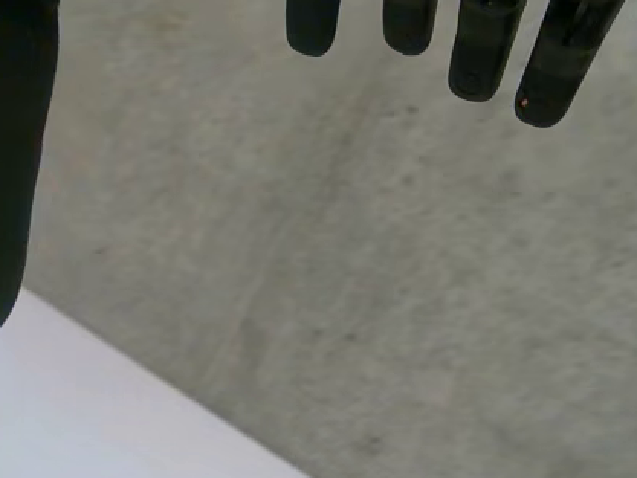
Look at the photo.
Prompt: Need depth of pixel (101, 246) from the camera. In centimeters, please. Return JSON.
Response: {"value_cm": 78.1}

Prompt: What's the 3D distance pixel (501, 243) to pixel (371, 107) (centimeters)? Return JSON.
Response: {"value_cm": 20.9}

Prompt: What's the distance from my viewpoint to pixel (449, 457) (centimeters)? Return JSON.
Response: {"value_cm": 65.4}

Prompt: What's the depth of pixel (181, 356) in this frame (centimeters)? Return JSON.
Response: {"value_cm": 74.3}

